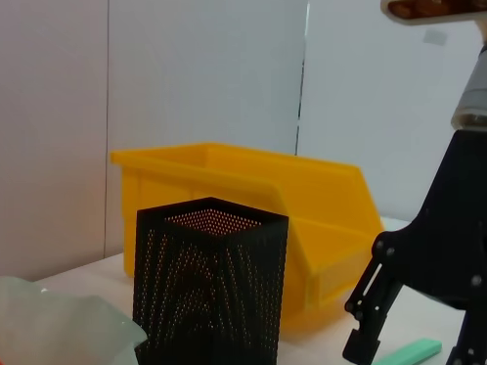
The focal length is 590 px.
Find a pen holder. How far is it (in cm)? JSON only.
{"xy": [208, 269], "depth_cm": 34.1}
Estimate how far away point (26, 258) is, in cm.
53.9
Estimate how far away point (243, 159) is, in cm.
60.6
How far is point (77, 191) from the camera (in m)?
0.58
